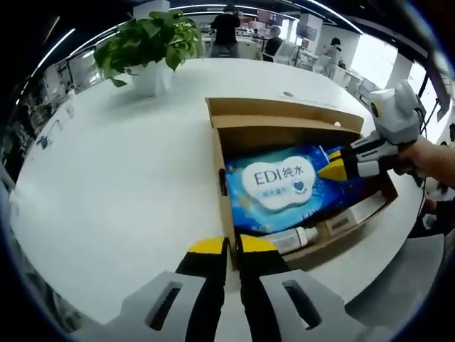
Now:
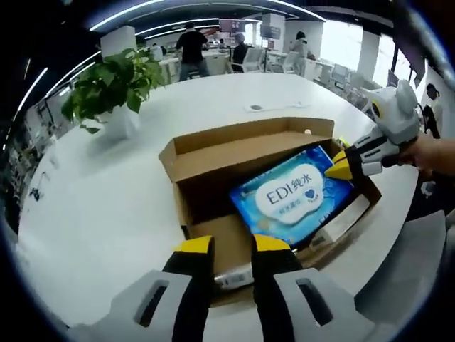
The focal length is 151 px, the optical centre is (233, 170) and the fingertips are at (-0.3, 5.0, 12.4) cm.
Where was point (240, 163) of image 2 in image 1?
[277, 127]
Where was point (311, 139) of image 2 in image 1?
[341, 129]
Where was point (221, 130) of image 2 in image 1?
[258, 102]
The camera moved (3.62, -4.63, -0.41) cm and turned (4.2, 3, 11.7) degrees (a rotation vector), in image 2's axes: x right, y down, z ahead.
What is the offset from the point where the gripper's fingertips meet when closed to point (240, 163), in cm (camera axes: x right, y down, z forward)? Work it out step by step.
Match in image 1: (277, 127)
Lens distortion: too large to triangulate
Depth ~ 20.4 cm
Right of the camera = (x - centre x) * depth / focal length = (240 - 233) * 20.4 / 151 = 0.9 cm
Down from the camera = (y - centre y) * depth / focal length = (163 - 170) * 20.4 / 151 = -0.9 cm
From the fingertips = (right, down, depth) - fingertips = (0.9, -0.9, 20.4) - (-0.3, 5.0, 12.4) = (1.2, -5.9, 8.0) cm
Between the fingers? no
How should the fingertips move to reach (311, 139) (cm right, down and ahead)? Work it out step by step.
Match in image 1: (341, 129)
Lens distortion: too large to triangulate
Depth ~ 25.6 cm
Right of the camera ~ 15.0 cm
Down from the camera ~ -5.9 cm
From the fingertips = (right, down, depth) - fingertips = (15.0, -5.9, 25.6) - (-0.3, 5.0, 12.4) = (15.3, -10.9, 13.2) cm
Between the fingers? no
